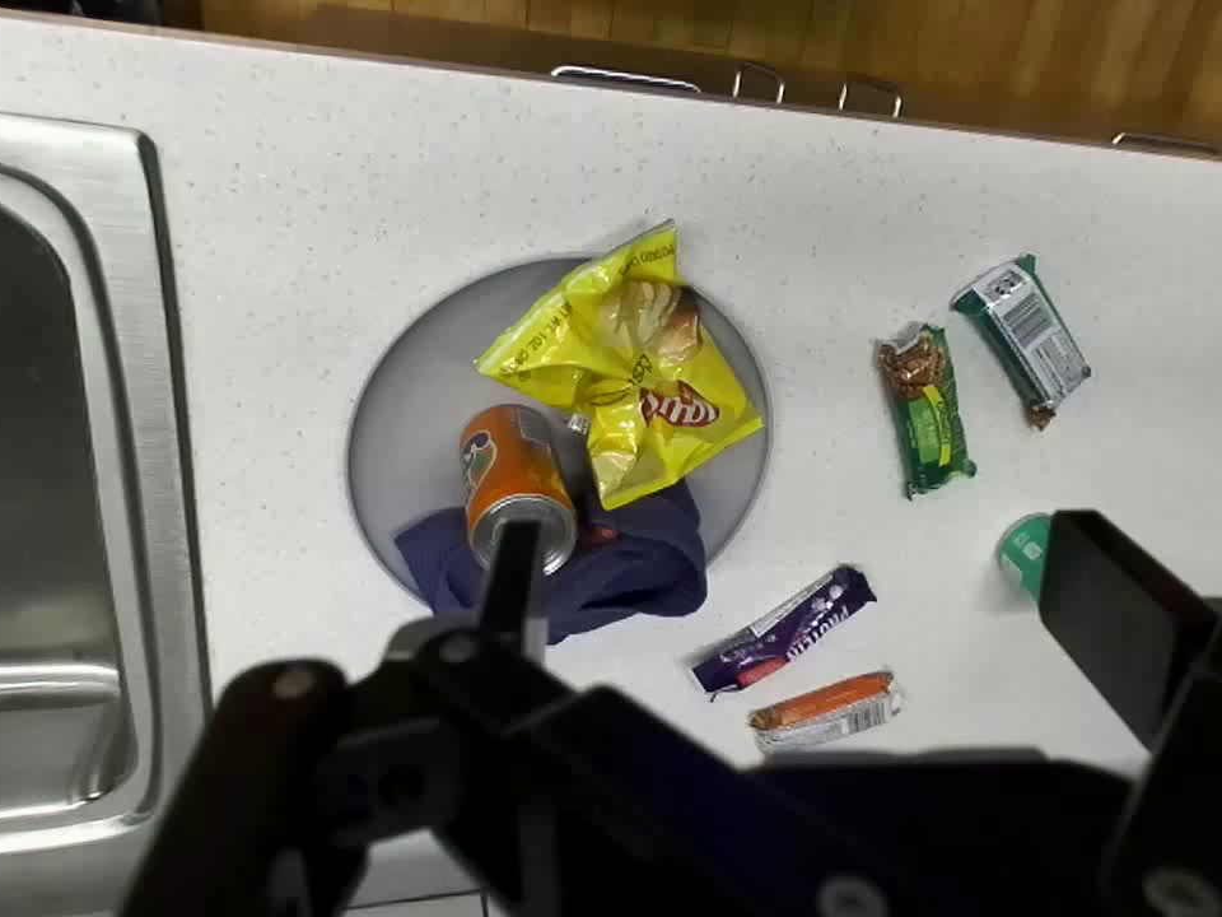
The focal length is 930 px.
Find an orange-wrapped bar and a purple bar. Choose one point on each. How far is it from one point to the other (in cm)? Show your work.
Orange-wrapped bar: at (826, 708), depth ≈ 75.4 cm
Purple bar: at (786, 631), depth ≈ 70.2 cm
Gap across the image ≈ 8.5 cm
Depth gap = 75.4 - 70.2 = 5.2 cm
Straight-line distance = √(gap across the image² + depth gap²) = √(8.5² + 5.2²) = 10.0 cm
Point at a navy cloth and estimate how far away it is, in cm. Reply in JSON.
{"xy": [625, 578], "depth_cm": 54.1}
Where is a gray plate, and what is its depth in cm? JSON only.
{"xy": [409, 395], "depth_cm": 53.8}
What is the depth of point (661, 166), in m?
0.512
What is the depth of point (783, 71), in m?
1.359
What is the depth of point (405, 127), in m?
0.472
